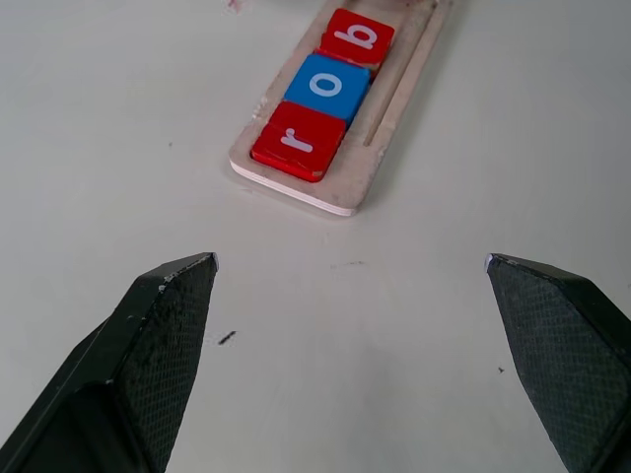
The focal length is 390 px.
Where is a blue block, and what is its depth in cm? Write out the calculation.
Pixel: (329, 86)
Edges: (298, 72), (362, 100)
Size in the image = sqrt((362 - 298)^2 + (100 - 72)^2) = 70 px
Physical size: about 3.2 cm
Distance = focal length * physical size / size in the image = 390 * 3.2 / 70 = 17.8 cm
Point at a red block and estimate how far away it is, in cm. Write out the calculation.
Pixel: (299, 142)
Edges: (266, 127), (334, 154)
Size in the image = sqrt((334 - 266)^2 + (154 - 127)^2) = 73 px
Physical size: about 3.1 cm
Distance = focal length * physical size / size in the image = 390 * 3.1 / 73 = 16.6 cm
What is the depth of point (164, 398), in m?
0.070
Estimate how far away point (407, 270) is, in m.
0.159
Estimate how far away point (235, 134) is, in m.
0.177
